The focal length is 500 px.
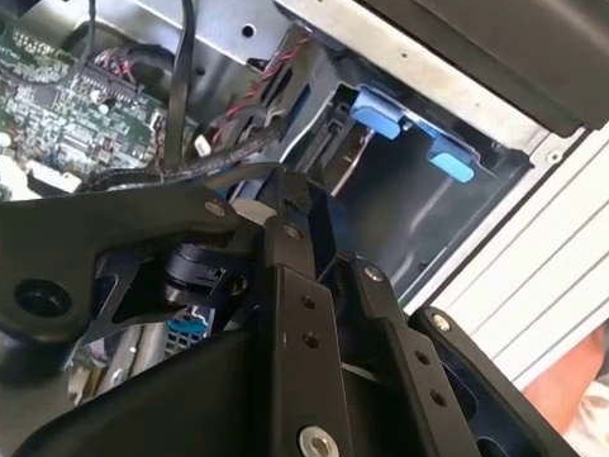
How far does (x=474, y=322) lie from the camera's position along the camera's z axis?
0.437 m

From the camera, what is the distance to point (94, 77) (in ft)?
0.903

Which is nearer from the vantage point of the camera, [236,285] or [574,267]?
[236,285]

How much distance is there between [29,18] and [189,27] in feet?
0.445

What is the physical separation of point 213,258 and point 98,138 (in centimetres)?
22.8

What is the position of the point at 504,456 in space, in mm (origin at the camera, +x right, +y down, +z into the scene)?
(38, 44, 96)

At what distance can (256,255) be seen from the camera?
11.0 centimetres

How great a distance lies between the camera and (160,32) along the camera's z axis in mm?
279

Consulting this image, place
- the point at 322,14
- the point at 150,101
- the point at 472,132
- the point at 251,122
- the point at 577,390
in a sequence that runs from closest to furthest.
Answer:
the point at 322,14
the point at 472,132
the point at 251,122
the point at 150,101
the point at 577,390

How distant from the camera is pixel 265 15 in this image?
0.196 metres

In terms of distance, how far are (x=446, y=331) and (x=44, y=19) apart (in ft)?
0.896

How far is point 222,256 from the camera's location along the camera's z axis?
10.5 cm

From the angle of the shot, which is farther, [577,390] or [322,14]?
[577,390]

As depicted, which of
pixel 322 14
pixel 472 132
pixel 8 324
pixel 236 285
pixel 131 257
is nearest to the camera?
pixel 8 324

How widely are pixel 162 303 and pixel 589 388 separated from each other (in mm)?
748

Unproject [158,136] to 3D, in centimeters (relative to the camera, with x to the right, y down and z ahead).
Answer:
(-8.8, -5.6, 29.9)

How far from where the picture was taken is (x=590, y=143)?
351mm

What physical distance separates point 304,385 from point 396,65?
10.0 cm

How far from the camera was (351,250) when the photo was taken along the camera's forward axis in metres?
0.133

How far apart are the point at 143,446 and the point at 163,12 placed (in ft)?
0.577

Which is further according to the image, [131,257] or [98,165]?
[98,165]

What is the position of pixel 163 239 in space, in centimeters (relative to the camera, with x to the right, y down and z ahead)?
(-2.7, 0.2, 9.4)

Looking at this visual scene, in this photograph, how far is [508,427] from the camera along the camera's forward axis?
97 mm
